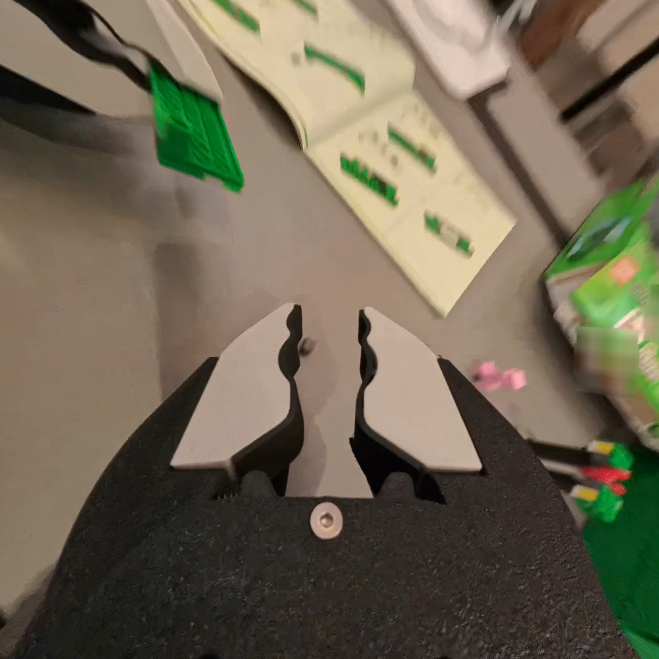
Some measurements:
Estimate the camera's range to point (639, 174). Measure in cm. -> ~221.4cm.
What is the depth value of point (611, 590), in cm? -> ~22.4cm.
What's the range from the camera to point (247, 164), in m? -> ~0.221m.
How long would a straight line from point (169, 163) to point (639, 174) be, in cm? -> ~350.9cm.
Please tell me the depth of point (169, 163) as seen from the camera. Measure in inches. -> ~4.1in.
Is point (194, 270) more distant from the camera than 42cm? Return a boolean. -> False
